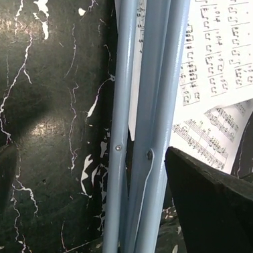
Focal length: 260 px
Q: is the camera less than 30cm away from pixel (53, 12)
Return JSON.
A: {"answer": true}
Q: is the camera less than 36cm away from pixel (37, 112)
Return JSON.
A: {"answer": true}
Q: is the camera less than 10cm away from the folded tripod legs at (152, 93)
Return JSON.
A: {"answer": false}
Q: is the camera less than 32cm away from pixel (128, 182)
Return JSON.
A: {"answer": true}
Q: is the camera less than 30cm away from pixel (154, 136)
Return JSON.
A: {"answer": true}
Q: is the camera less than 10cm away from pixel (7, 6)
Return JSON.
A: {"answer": false}
